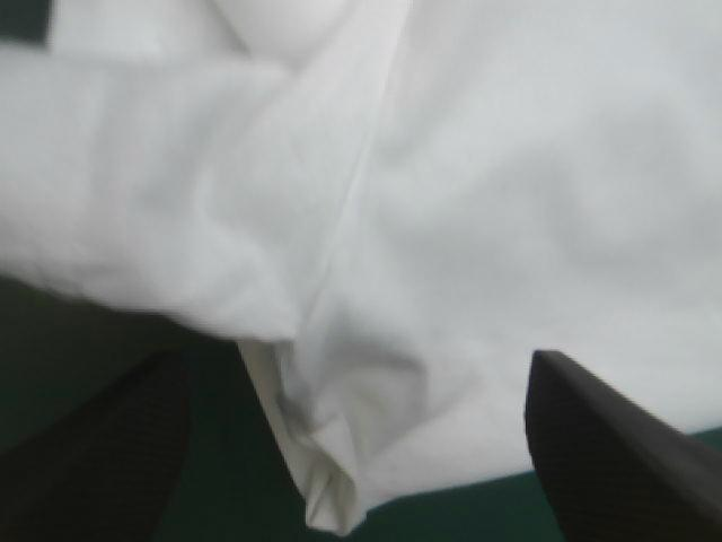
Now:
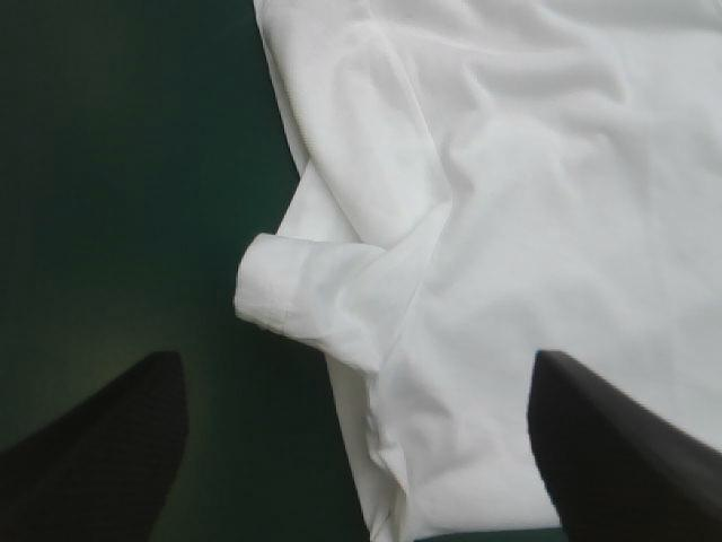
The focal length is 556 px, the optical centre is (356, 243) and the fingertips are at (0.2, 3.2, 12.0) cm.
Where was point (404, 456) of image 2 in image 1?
[348, 428]
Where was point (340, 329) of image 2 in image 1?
[210, 274]
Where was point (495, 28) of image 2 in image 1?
out of view
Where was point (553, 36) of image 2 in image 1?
out of view
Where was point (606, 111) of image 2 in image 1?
out of view
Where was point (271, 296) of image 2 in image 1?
[27, 233]
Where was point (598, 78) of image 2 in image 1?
out of view
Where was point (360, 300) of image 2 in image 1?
[246, 201]
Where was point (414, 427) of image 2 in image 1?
[363, 384]
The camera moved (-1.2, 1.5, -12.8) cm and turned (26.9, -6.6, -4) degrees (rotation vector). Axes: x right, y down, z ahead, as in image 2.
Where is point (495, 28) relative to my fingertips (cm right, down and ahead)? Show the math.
In image 1: out of view, so can't triangulate
Depth ≈ 28.8 cm
Right of the camera ≈ 7.1 cm
Down from the camera ≈ -11.0 cm
Offset = (right, down, depth) − fingertips = (7.1, -11.0, 28.8) − (0.2, 3.2, 12.0) = (6.9, -14.2, 16.8) cm
Would closing now pinch that exact spot? no
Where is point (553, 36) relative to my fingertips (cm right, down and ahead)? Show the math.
In image 1: out of view, so can't triangulate
Depth ≈ 28.6 cm
Right of the camera ≈ 10.0 cm
Down from the camera ≈ -10.5 cm
Offset = (right, down, depth) − fingertips = (10.0, -10.5, 28.6) − (0.2, 3.2, 12.0) = (9.8, -13.7, 16.6) cm
Would closing now pinch that exact spot? no
